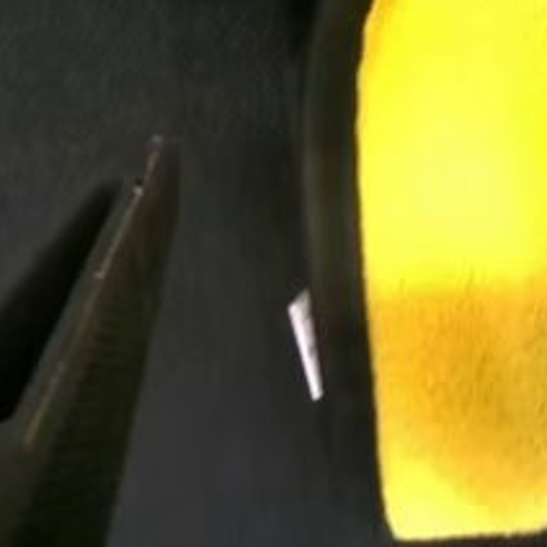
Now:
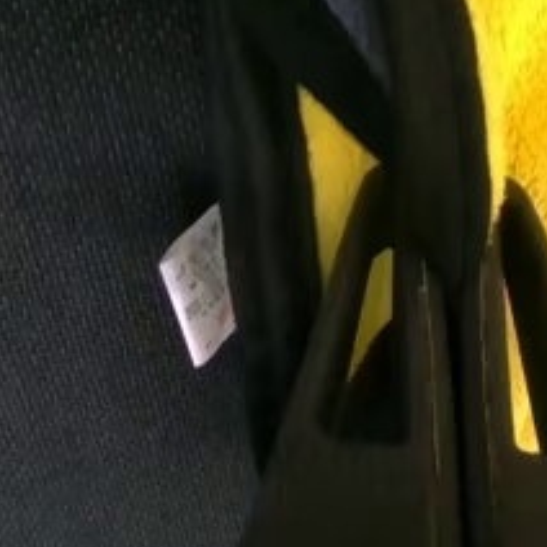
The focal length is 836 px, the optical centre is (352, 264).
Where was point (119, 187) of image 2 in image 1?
[266, 248]
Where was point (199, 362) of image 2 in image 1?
[317, 400]
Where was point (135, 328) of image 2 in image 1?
[268, 367]
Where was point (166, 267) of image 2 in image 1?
[296, 315]
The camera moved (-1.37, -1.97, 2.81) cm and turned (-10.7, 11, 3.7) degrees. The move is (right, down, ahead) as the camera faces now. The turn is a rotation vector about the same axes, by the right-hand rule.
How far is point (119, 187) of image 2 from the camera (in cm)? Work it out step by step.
In image 1: (266, 248)
Lens distortion: small
Corrected for the turn = (266, 248) rotated by (10.7, -11, -3.7) degrees = (88, 97)
Shift in y = 97 − 187 = -90 px
Pixels from centre = 97 − 264 = -167 px
Depth = (focal length × move down − pixels from centre × move ahead) ÷ shift = (836 × (-1.97) − (-167) × 2.81) ÷ (-90) = (-1646.92 − (-469.27)) ÷ (-90) = -1177.65 ÷ (-90) = 13.1 cm
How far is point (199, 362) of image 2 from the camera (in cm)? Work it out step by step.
In image 1: (317, 400)
Lens distortion: small
Corrected for the turn = (317, 400) rotated by (10.7, -11, -3.7) degrees = (158, 251)
Shift in y = 251 − 362 = -111 px
Pixels from centre = 251 − 264 = -13 px
Depth = (focal length × move down − pixels from centre × move ahead) ÷ shift = (836 × (-1.97) − (-13) × 2.81) ÷ (-111) = (-1646.92 − (-36.53)) ÷ (-111) = -1610.39 ÷ (-111) = 14.5 cm
